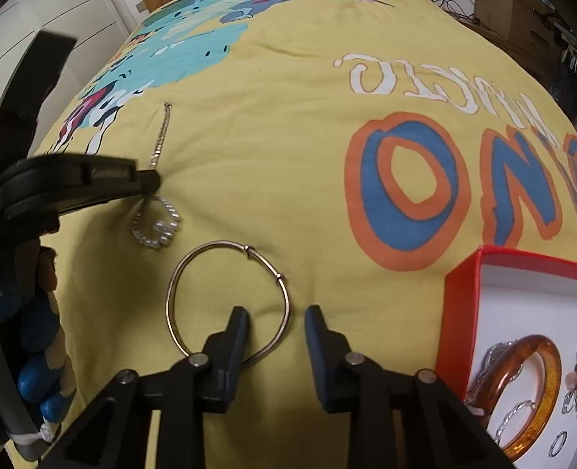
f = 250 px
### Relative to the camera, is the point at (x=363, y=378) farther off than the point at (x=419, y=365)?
No.

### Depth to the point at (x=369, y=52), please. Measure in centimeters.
21.8 cm.

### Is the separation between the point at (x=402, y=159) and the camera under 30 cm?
Yes.

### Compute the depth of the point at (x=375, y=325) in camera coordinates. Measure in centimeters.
9.9 cm.

